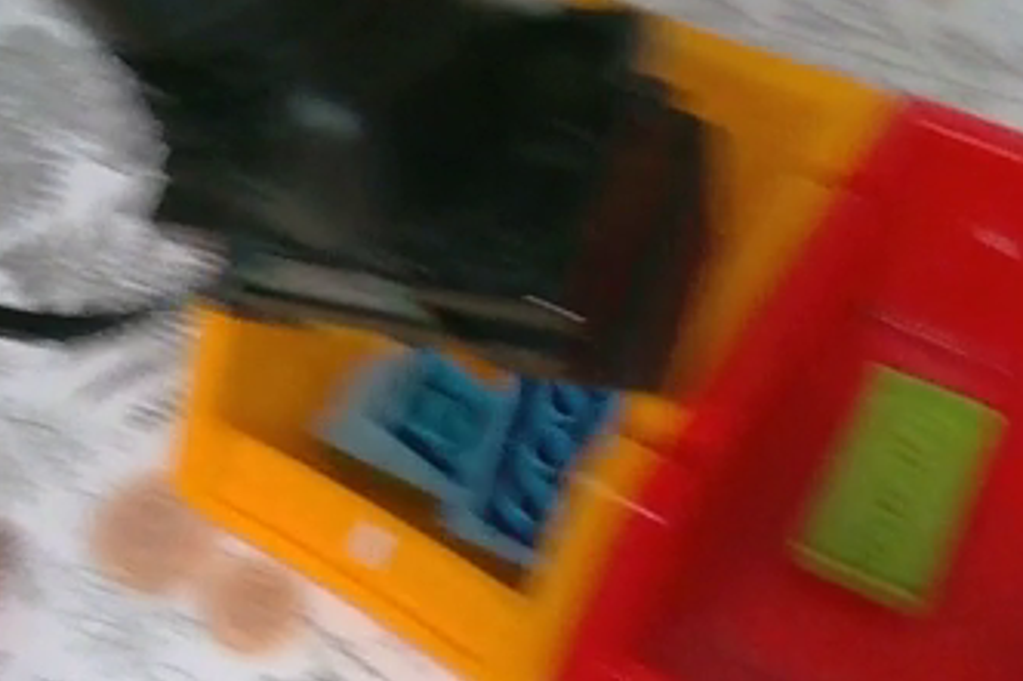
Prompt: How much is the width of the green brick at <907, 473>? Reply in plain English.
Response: Somewhere near 0.037 meters.

